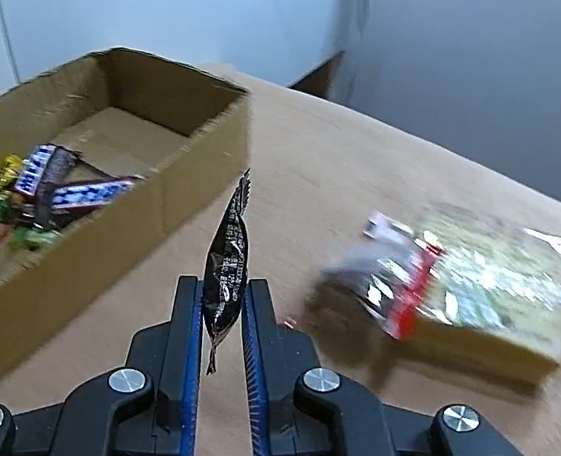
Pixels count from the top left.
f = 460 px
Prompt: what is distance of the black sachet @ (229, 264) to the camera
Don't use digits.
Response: one hundred twenty-two millimetres

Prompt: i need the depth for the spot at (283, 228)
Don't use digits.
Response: three hundred two millimetres

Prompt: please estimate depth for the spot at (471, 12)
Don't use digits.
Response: six hundred thirty-six millimetres

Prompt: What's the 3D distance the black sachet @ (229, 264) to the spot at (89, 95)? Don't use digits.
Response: three hundred sixteen millimetres

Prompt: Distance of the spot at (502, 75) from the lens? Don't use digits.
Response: six hundred sixty-seven millimetres

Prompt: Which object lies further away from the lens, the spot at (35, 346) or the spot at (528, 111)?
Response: the spot at (528, 111)

